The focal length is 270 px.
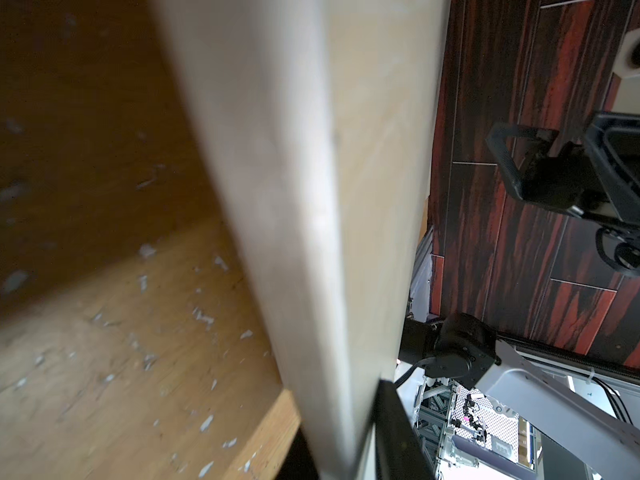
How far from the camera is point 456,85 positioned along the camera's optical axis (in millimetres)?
488

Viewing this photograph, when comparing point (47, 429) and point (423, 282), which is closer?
point (47, 429)

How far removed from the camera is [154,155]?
12.1cm

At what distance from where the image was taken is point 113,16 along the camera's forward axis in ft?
0.339

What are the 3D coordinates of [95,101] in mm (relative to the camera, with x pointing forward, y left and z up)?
(103, 77, 45)

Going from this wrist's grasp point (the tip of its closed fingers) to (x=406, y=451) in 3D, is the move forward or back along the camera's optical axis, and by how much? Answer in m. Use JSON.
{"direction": "back", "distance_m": 0.033}

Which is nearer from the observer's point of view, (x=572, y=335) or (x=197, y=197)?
(x=197, y=197)

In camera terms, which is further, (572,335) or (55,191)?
(572,335)

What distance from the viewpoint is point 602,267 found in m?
0.468

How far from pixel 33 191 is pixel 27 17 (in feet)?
0.154

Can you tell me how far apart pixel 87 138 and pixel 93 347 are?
0.074 m

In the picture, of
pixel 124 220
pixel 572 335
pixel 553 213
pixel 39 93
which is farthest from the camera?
pixel 572 335

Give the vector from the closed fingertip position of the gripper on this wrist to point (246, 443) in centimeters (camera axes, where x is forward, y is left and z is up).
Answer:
(10.6, 6.3, -8.6)

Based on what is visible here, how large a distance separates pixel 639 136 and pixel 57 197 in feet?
0.972

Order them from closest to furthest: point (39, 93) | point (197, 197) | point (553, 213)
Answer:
point (39, 93) < point (197, 197) < point (553, 213)

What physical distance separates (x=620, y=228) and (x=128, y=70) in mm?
316

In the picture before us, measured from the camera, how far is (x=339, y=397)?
0.071 metres

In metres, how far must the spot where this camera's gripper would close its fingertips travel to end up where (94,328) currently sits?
0.101

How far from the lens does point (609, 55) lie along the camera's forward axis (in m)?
0.358

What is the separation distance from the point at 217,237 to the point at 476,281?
0.660 meters

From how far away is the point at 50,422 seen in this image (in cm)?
10.7

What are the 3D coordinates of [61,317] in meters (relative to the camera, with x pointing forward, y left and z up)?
(0.105, 0.091, -0.026)

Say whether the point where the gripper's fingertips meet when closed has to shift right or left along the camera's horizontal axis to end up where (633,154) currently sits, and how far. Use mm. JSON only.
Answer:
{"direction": "right", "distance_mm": 190}

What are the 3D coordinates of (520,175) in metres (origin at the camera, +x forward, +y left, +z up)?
(0.249, -0.200, 0.060)

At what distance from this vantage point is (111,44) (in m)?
0.104

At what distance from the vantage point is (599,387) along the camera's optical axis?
54.3 centimetres

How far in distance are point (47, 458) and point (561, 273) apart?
0.731m
